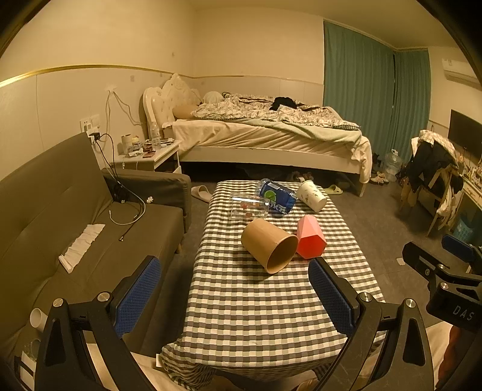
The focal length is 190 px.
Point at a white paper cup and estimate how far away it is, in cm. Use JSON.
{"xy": [311, 194], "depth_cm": 50.9}
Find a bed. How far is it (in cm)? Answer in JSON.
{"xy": [271, 132], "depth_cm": 142.6}
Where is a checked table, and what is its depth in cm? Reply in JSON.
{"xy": [256, 315], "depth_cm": 27.1}
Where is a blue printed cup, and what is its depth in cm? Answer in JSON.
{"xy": [277, 196], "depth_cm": 49.8}
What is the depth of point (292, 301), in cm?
29.1
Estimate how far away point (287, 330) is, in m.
0.244
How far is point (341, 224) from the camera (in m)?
0.469
